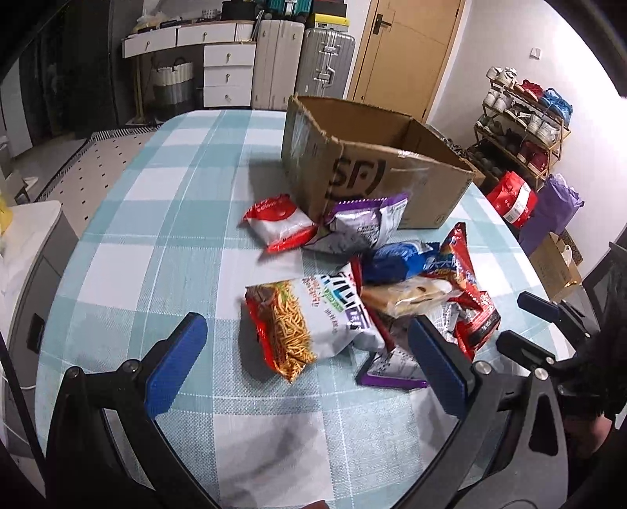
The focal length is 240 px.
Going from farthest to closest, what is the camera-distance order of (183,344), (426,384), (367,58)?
1. (367,58)
2. (426,384)
3. (183,344)

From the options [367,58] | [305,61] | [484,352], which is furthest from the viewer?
[367,58]

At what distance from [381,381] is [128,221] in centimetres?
30.9

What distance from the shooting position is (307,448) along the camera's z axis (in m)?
0.126

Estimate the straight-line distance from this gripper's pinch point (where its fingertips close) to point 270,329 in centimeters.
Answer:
4.3

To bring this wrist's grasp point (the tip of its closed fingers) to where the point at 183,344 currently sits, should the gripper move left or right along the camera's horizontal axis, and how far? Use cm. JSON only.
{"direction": "left", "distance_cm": 5.0}

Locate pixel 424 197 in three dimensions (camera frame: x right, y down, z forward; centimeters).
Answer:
(13.6, -5.8, 25.5)

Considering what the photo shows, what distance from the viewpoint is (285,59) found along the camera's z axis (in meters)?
1.372

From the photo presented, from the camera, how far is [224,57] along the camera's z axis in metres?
1.269

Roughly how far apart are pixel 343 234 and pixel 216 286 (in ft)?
0.403

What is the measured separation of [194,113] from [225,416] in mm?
593

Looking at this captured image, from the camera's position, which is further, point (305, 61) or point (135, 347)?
point (305, 61)

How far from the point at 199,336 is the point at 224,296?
104 mm

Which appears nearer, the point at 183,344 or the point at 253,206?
the point at 183,344

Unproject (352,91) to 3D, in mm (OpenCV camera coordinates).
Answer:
(493, -1725, 2243)

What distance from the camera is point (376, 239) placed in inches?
8.12

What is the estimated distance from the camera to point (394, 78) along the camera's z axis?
214.8 centimetres

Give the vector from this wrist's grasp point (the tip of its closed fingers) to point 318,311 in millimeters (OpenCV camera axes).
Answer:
(7, 8, 26)

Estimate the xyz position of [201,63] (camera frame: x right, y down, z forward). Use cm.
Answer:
(-85.0, -146.4, 135.7)

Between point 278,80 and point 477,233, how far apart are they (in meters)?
1.772

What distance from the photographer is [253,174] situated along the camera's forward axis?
327 millimetres

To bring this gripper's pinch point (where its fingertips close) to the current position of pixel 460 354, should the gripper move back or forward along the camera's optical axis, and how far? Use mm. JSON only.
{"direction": "back", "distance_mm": 59}

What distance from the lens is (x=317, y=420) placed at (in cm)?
14.2

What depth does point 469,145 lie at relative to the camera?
6.696 ft

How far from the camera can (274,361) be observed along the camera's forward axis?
14.2 centimetres

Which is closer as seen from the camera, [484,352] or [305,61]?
[484,352]

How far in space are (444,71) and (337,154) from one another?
3.311 m
